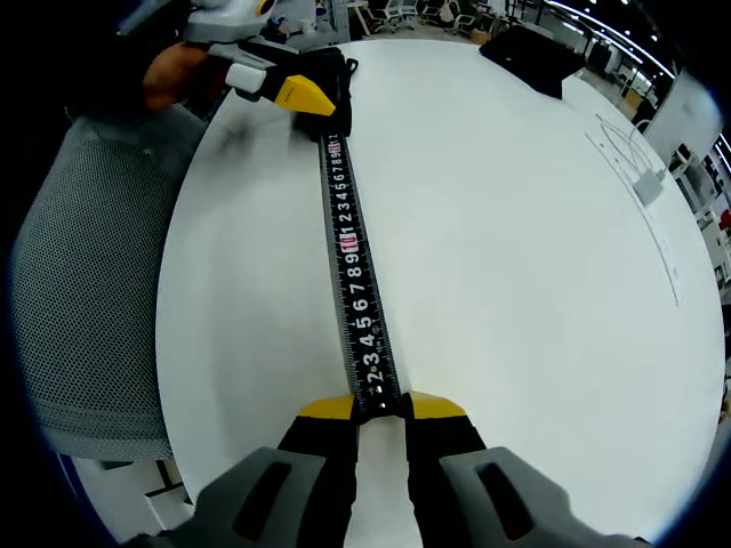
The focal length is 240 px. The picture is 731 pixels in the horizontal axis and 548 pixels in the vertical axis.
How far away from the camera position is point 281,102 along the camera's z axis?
14.1 cm

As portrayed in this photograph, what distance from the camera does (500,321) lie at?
0.453 feet

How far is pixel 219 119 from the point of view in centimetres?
25.3

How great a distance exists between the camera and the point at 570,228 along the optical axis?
0.528 feet

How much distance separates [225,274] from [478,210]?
196mm

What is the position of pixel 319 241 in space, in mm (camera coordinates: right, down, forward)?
(-38, -27, 162)

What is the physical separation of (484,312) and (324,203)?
5.20 inches

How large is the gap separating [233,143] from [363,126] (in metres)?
0.16

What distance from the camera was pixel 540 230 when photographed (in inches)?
6.32

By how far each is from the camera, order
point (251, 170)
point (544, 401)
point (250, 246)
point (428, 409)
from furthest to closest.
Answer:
point (251, 170), point (250, 246), point (544, 401), point (428, 409)

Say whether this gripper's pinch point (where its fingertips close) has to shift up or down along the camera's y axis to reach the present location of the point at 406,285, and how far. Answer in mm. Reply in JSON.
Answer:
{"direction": "up", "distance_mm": 59}

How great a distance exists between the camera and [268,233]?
16.7cm

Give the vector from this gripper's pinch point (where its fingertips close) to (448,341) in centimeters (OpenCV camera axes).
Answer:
(3.9, -2.6, 1.0)

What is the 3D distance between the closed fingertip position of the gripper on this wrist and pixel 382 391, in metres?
0.01

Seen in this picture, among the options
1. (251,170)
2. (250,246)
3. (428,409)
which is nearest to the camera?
(428,409)

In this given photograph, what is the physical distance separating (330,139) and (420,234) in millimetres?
118

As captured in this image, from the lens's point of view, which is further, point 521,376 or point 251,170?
point 251,170

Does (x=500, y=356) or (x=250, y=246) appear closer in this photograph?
(x=500, y=356)

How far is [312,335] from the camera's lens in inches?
5.51

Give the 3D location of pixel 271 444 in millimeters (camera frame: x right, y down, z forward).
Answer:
(-64, 102, 116)

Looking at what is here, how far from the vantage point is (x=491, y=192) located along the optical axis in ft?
0.57

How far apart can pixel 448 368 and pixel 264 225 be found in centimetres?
16.3

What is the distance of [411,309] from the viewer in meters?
0.14

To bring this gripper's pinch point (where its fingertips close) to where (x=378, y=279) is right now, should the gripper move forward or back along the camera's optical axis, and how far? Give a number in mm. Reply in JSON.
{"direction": "forward", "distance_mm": 25}

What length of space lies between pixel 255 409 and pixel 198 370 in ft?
0.18

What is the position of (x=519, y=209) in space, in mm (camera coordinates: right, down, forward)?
(118, -59, 168)

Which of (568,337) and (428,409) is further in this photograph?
(568,337)
